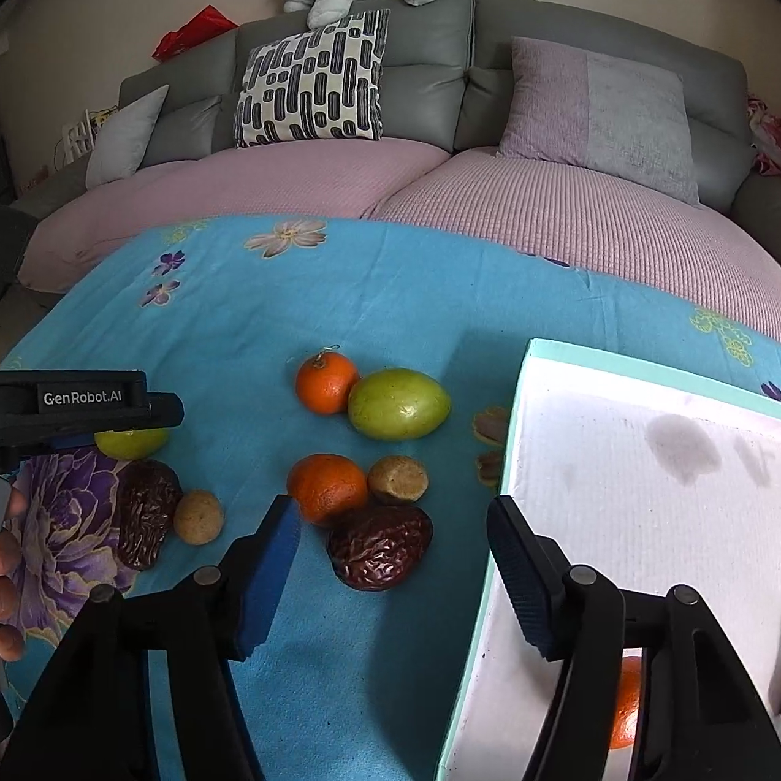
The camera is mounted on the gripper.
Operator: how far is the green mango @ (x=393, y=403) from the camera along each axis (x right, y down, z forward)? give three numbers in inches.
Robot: (0.1, 0.0, 6.9)
